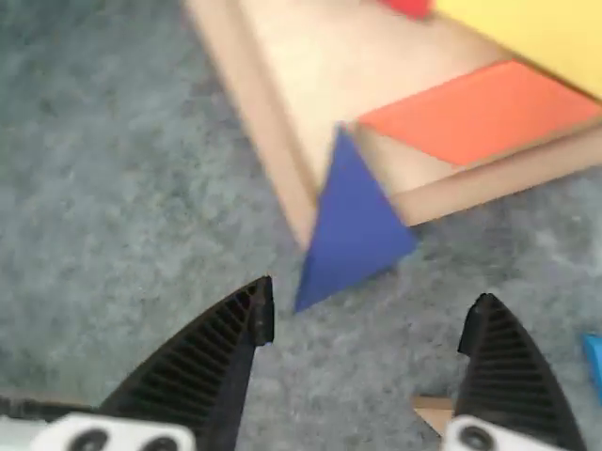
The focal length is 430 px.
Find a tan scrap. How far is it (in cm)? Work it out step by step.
Position in the image: (433, 414)
Opposite edges: (430, 426), (433, 396)
Apparent size = √((433 - 430)² + (426 - 396)²) = 30 px
Physical size ≈ 1.3 cm
Distance from the camera = focal length · physical size / apparent size = 430 · 1.3 / 30 = 18.6 cm
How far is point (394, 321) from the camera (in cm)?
17.5
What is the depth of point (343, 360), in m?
0.183
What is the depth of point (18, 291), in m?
0.167
